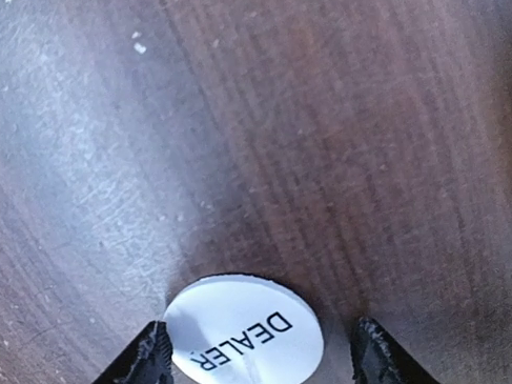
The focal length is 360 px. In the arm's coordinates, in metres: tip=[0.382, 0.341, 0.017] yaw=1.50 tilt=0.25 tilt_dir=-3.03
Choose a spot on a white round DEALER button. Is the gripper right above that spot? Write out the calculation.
White round DEALER button: pixel (247, 339)
Going straight down, the gripper lands at: (262, 339)
Error right in the picture ≈ -0.004 m
Error up in the picture ≈ 0.000 m
Picture right, in the arm's axes = (cos(yaw), sin(yaw)) = (cos(1.50), sin(1.50)) = (0.071, 0.997)
Picture up, in the arm's axes = (-sin(yaw), cos(yaw)) = (-0.997, 0.071)
Move = error right × picture right + error up × picture up = -0.004 × (0.071, 0.997) + 0.000 × (-0.997, 0.071) = (0.000, -0.004) m
New position = tip + move = (0.382, 0.341) + (0.000, -0.004) = (0.382, 0.337) m
Length of the move = √(0.000² + (-0.004)²) = 0.004 m
Lined up (within 0.02 m)? 0.004 < 0.02, so yes
